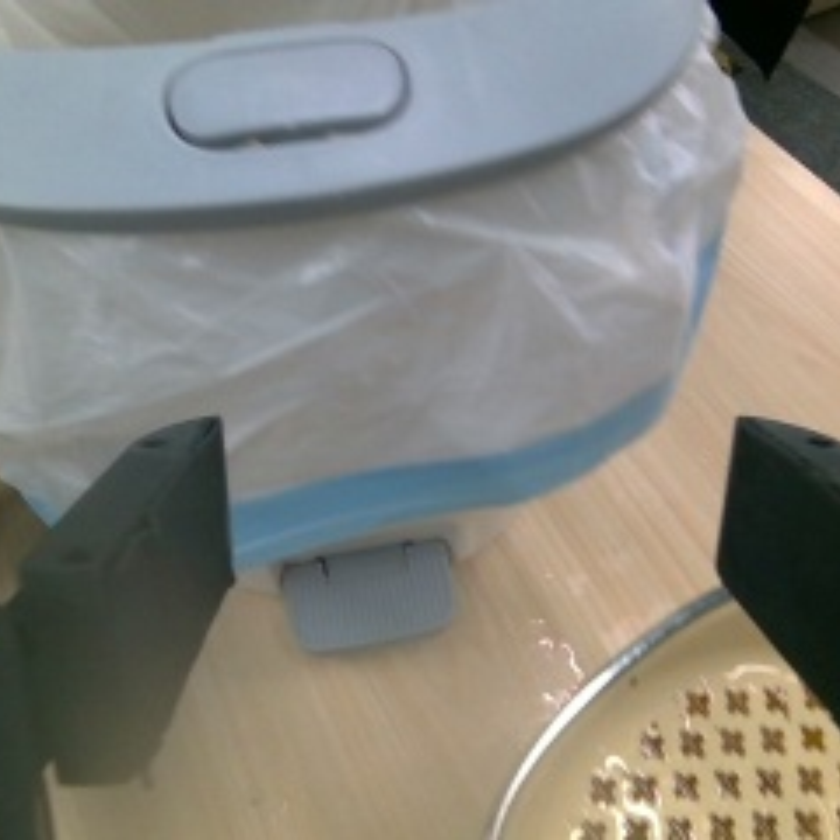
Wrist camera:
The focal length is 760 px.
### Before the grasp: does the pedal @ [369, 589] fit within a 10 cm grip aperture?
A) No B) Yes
B

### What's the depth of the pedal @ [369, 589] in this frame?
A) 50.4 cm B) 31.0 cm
B

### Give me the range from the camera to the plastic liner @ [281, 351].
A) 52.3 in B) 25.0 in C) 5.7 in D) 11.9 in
C

